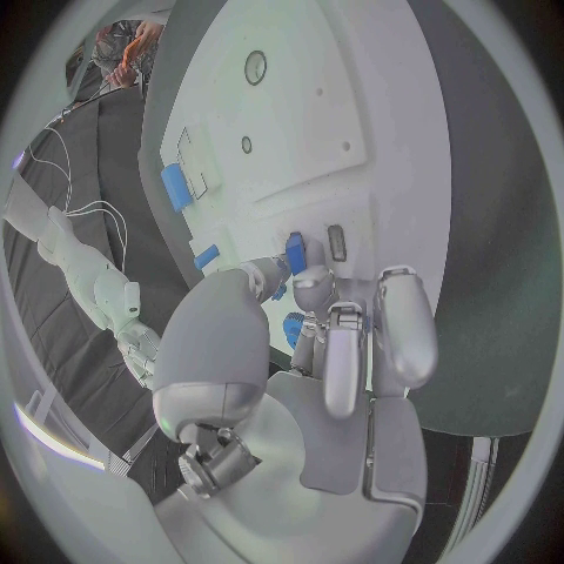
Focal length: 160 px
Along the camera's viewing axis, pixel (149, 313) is 861 mm out.
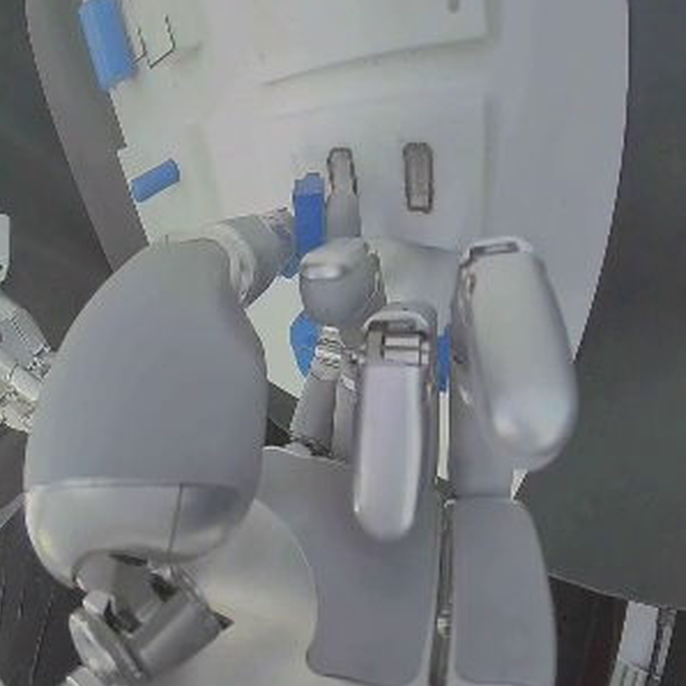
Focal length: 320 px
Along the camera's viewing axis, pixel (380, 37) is 95 mm out.
